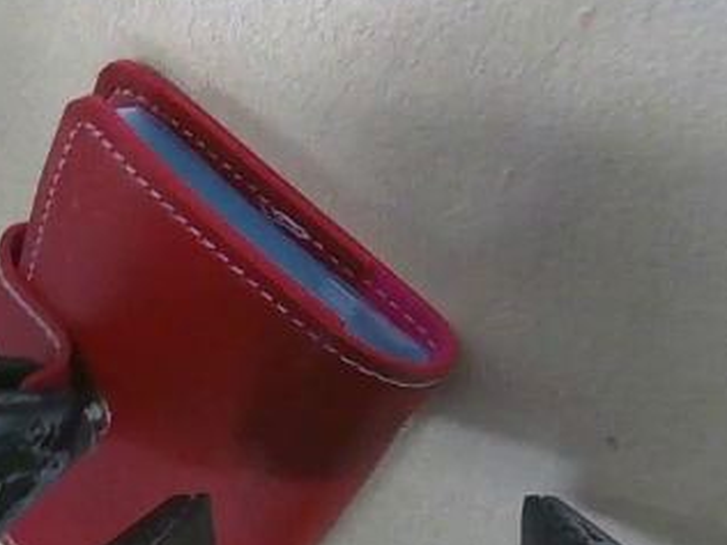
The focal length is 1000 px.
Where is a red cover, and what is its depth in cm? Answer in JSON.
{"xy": [258, 405], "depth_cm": 16.1}
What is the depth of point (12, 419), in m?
0.157
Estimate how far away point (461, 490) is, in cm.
16.8
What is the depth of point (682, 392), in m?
0.141
